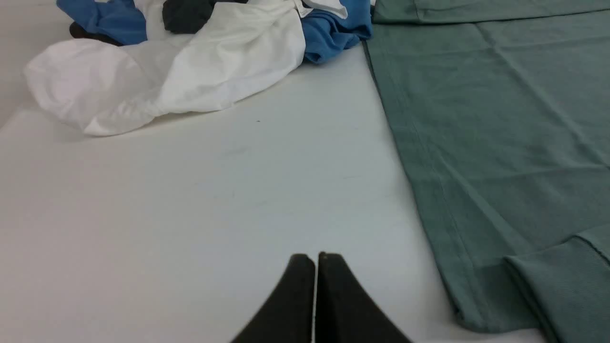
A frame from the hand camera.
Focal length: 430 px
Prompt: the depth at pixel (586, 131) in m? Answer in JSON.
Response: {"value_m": 0.352}

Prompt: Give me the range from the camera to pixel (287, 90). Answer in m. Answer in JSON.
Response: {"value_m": 0.456}

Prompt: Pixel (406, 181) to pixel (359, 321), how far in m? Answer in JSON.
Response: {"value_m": 0.263}

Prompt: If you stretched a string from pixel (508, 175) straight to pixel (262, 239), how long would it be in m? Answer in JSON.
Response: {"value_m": 0.188}

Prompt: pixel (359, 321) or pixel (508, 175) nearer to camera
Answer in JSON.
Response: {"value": "pixel (359, 321)"}

